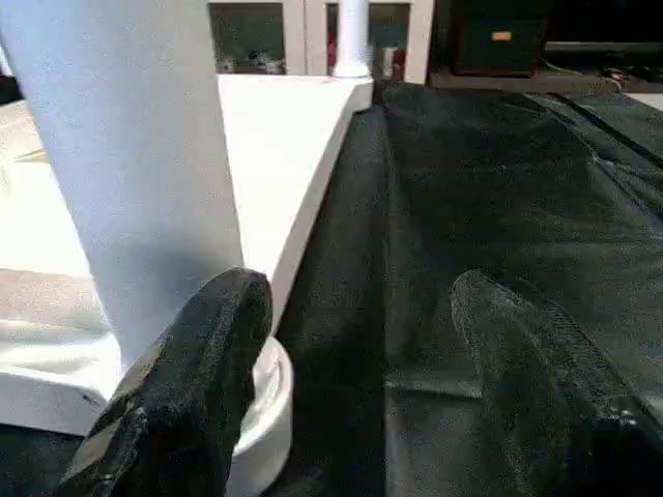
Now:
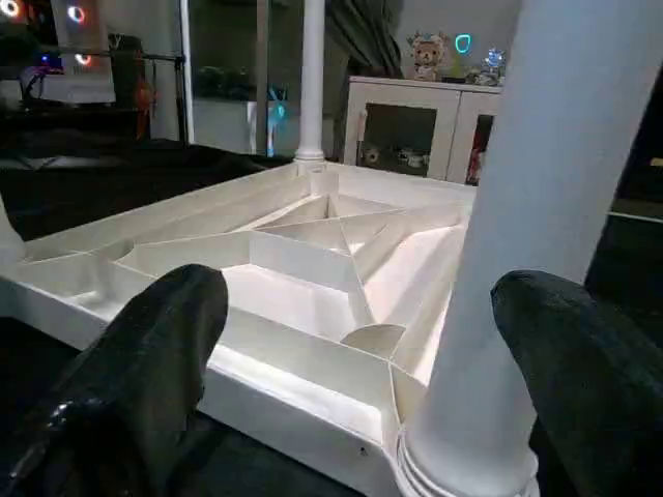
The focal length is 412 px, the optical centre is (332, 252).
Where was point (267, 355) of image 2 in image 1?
out of view
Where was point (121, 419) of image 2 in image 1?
on the gripper
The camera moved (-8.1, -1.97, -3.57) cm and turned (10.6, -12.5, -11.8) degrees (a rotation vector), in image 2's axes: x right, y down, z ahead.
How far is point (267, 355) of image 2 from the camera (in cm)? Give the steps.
In image 1: out of view, so can't triangulate
Depth by eye ≈ 22.8 cm
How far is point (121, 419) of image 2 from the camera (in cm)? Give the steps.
In image 1: it moves with the camera, so can't triangulate
Depth by eye ≈ 5.7 cm
